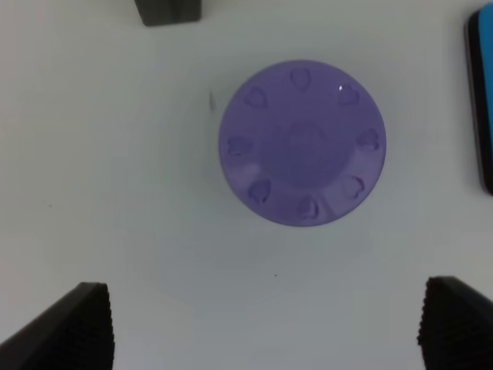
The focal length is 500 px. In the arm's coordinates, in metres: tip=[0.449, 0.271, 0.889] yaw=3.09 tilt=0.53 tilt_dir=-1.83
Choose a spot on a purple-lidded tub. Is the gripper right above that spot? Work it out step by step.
Purple-lidded tub: at (301, 142)
Going straight down, the gripper lands at: (224, 260)
Error right in the picture ~ 0.030 m
Error up in the picture ~ 0.055 m
Picture right, in the arm's axes = (cos(yaw), sin(yaw)) = (cos(3.09), sin(3.09)) = (-0.999, 0.052)
Picture up, in the arm's axes = (-sin(yaw), cos(yaw)) = (-0.052, -0.999)
Move = error right * picture right + error up * picture up = 0.030 * (-0.999, 0.052) + 0.055 * (-0.052, -0.999) = (-0.033, -0.053) m
Goal = tip + move = (0.449, 0.271) + (-0.033, -0.053) = (0.416, 0.218) m
Distance to move = sqrt((-0.033)**2 + (-0.053)**2) = 0.062 m
Lined up (within 0.02 m)? 0.062 >= 0.02, so no
